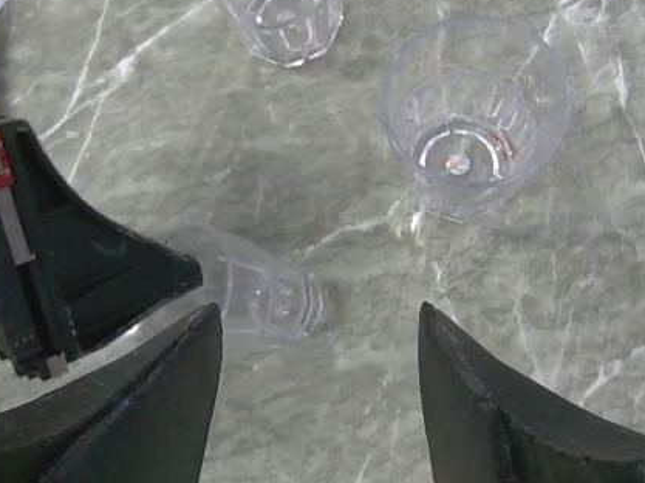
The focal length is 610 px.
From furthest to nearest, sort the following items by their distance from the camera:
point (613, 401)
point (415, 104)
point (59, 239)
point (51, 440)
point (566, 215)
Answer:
1. point (415, 104)
2. point (566, 215)
3. point (613, 401)
4. point (59, 239)
5. point (51, 440)

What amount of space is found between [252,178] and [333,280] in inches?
3.16

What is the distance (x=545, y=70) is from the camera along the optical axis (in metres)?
0.358

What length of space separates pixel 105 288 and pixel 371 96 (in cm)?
19.4

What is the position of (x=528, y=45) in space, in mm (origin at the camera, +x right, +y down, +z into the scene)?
(124, -118, 363)

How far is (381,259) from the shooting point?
347 mm

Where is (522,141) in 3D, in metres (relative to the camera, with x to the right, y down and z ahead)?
(0.115, -0.058, 0.349)

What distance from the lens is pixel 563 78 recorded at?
13.99 inches

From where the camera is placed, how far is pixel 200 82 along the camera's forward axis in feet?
1.280

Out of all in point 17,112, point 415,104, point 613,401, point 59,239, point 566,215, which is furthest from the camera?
point 17,112

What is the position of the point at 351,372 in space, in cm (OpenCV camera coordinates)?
(1.6, 7.2, 33.5)

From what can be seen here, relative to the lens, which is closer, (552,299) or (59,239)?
(59,239)

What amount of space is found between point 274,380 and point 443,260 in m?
0.116

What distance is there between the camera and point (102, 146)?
38.9cm

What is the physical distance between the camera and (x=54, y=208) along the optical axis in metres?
0.249

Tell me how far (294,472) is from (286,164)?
0.176 meters

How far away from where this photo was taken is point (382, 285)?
0.344 meters

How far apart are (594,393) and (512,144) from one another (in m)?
0.144

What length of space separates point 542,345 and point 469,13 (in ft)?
0.679

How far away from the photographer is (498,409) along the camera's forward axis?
8.2 centimetres

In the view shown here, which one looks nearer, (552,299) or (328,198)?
(552,299)

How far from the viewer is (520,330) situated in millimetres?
327

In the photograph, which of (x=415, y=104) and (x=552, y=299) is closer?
(x=552, y=299)
